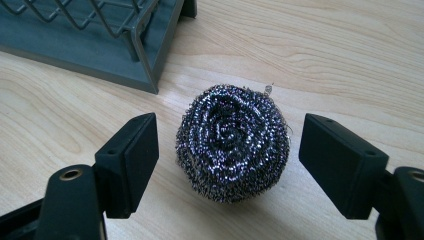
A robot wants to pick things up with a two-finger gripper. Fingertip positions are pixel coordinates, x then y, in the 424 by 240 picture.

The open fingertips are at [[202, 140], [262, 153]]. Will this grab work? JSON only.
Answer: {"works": false, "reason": "too_narrow"}

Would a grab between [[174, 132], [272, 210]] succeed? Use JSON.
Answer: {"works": true}

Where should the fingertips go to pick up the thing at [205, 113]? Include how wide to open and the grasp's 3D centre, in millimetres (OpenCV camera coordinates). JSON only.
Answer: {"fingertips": [[165, 139], [300, 165]], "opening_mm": 81, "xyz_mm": [11, 19, 129]}

